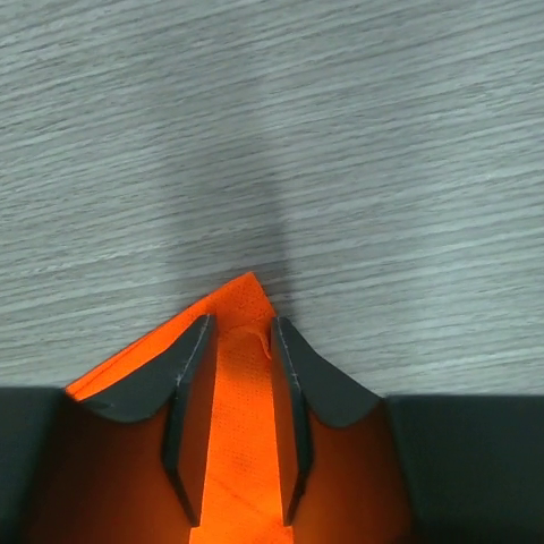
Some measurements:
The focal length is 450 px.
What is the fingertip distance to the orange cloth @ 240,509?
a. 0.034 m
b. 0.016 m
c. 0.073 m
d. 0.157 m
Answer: c
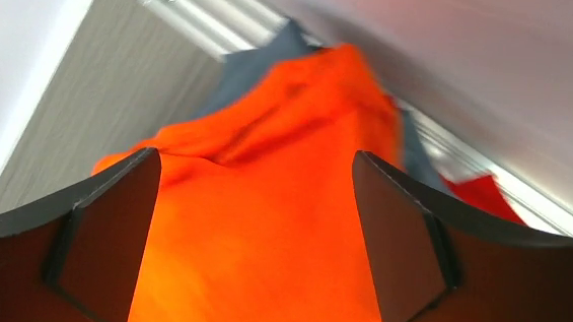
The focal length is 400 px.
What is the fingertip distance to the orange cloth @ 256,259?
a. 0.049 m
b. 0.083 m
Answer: b
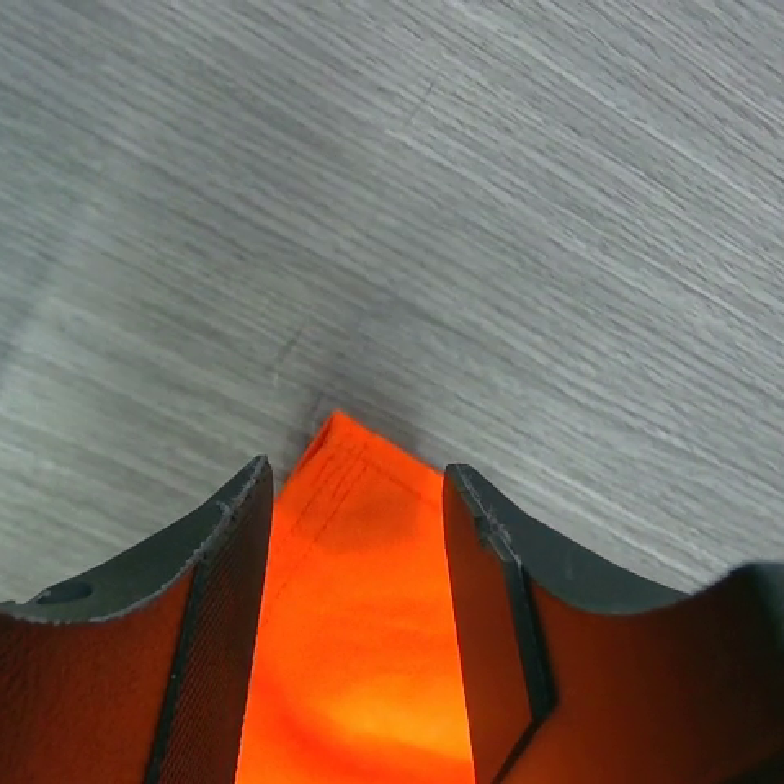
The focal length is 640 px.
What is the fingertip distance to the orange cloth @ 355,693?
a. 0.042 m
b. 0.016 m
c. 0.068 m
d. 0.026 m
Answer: c
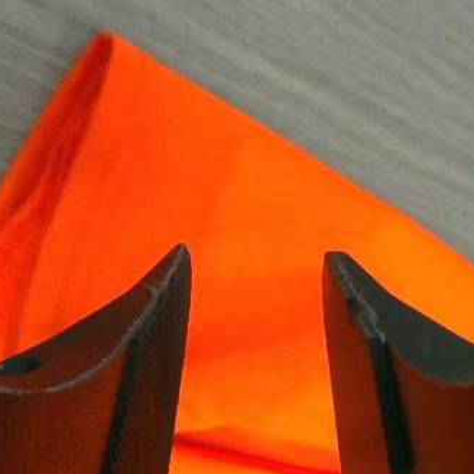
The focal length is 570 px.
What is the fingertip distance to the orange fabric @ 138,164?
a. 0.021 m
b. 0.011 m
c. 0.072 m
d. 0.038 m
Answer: c
